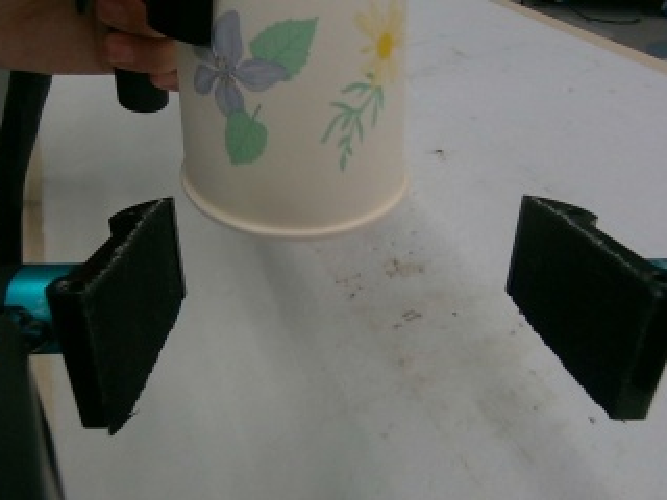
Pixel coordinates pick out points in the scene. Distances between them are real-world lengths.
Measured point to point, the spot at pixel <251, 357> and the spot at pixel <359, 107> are 13.5 centimeters apart.
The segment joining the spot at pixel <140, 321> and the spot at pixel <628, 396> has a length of 9.1 centimeters.
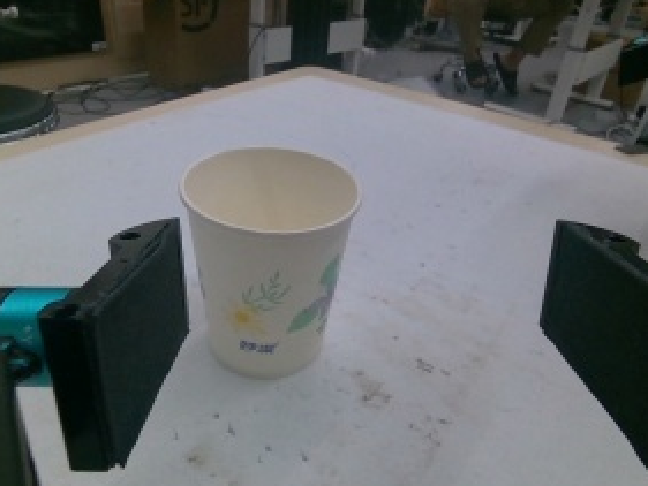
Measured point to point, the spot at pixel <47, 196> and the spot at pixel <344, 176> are 22.9 centimeters apart.
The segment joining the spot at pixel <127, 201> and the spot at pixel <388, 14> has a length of 421.1 centimeters.
